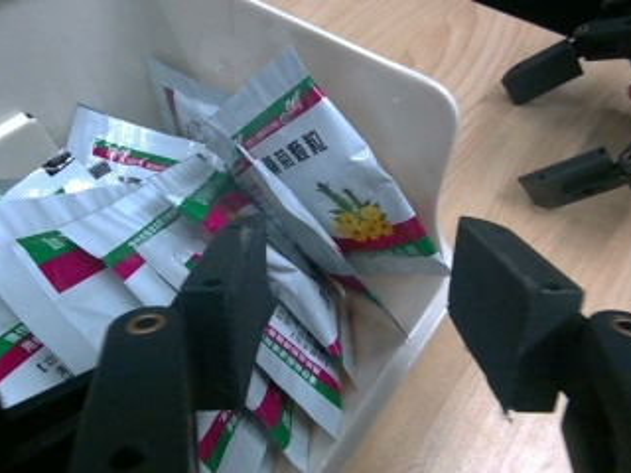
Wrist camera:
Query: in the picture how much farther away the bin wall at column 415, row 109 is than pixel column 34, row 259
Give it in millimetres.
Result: about 24 millimeters
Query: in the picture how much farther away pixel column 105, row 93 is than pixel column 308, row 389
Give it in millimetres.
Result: about 53 millimeters
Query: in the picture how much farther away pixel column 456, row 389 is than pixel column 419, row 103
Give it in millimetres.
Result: about 64 millimeters
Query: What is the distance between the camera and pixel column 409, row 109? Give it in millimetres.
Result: about 111 millimeters
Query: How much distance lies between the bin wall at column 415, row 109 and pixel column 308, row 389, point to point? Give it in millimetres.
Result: about 79 millimeters
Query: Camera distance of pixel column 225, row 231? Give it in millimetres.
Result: about 93 millimeters
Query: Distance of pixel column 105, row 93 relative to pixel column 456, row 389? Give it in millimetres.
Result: about 183 millimeters
